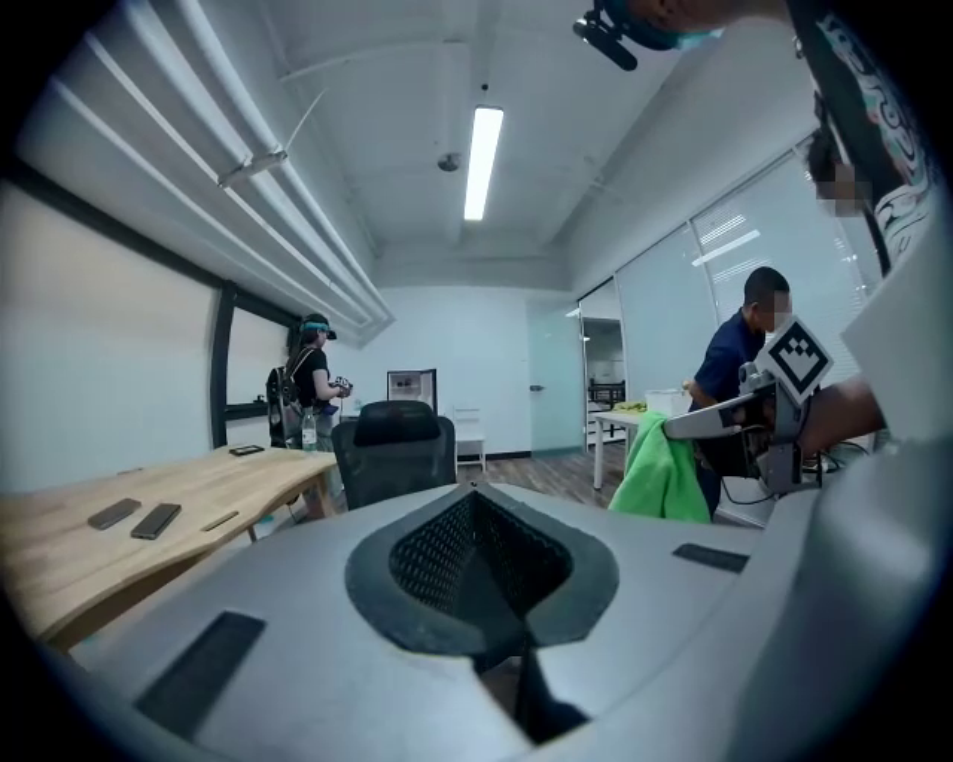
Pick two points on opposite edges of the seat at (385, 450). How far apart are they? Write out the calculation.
Actual size ≈ 48.5 cm
Edge pixels: (338, 462), (453, 433)
Size in the image = √((453 - 338)² + (462 - 433)²) = 119 px
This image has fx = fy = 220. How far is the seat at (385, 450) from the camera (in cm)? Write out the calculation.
Distance = focal length × actual size / size in the image = 220 × 48.5 / 119 = 89.7 cm
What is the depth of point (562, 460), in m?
2.820
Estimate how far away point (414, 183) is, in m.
1.986
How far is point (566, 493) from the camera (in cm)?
194.2
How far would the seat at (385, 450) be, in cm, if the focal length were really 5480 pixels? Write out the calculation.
Distance = focal length × actual size / size in the image = 5480 × 48.5 / 119 = 2233.4 cm
